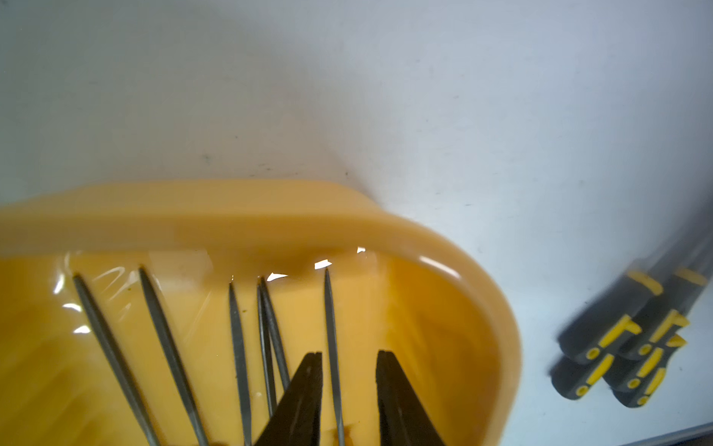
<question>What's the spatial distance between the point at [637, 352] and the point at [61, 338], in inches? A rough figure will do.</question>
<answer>About 12 inches, straight-line.</answer>
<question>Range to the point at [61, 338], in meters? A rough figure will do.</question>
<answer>Roughly 0.11 meters from the viewpoint.</answer>
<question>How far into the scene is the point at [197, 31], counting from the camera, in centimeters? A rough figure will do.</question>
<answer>Roughly 8 centimeters.</answer>
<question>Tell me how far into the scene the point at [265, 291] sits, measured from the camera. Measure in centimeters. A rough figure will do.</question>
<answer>That's 12 centimeters.</answer>
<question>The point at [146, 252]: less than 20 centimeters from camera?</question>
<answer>yes</answer>
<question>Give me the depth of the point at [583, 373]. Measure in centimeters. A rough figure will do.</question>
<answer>Depth: 17 centimeters.</answer>
